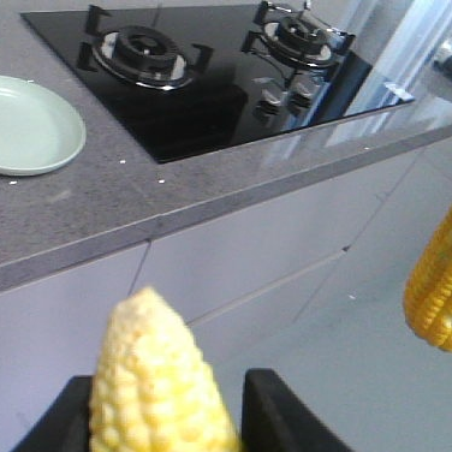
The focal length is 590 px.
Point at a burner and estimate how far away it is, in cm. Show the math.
Position in the image: (140, 54)
Edges: (99, 37), (190, 76)
Size in the image = sqrt((190 - 99)^2 + (76 - 37)^2) = 99 px
True size ≈ 16.4 cm
Depth = focal length * true size / size in the image = 590 * 16.4 / 99 = 97.7 cm
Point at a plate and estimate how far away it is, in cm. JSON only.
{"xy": [4, 125], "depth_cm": 77.9}
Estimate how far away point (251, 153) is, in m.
0.93
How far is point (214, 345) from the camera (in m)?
1.39
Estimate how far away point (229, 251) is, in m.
1.01
